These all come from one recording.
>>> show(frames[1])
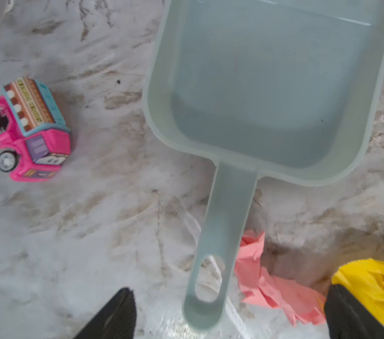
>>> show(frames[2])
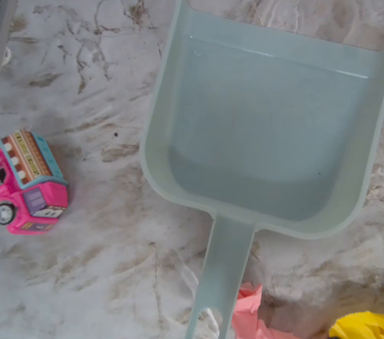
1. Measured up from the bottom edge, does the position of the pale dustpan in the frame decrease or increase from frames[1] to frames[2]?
decrease
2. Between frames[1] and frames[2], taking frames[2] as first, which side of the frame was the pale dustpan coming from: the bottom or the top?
the bottom
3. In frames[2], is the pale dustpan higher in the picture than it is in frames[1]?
no
